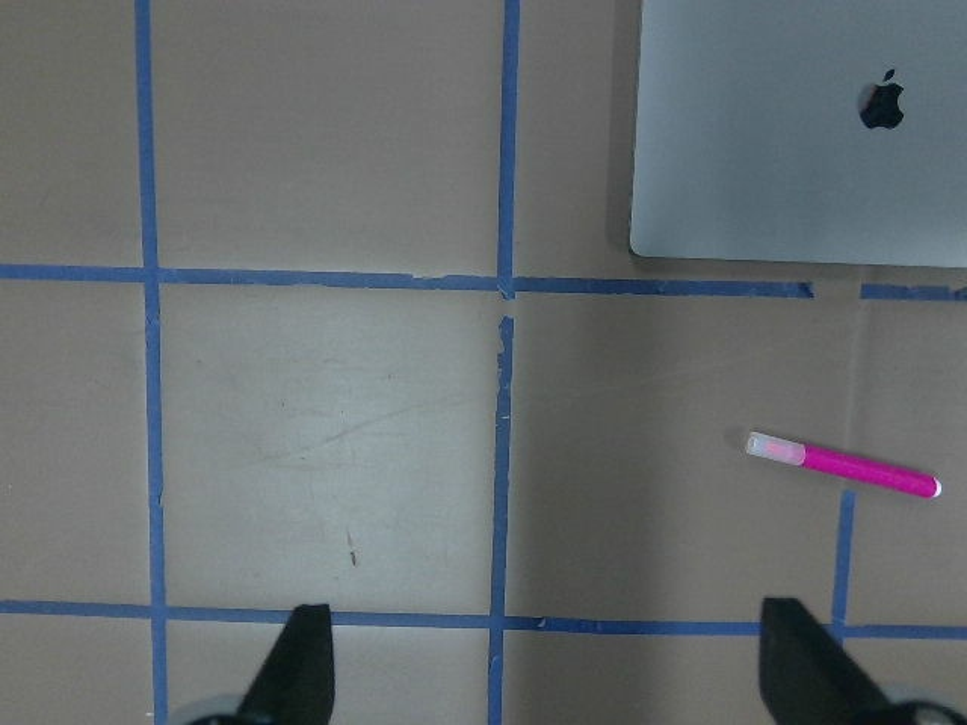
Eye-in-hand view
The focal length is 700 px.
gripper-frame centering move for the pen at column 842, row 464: Right 0.223 meters; down 0.044 meters.
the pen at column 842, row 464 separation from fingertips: 0.384 meters.
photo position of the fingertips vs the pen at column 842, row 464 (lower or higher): Lower.
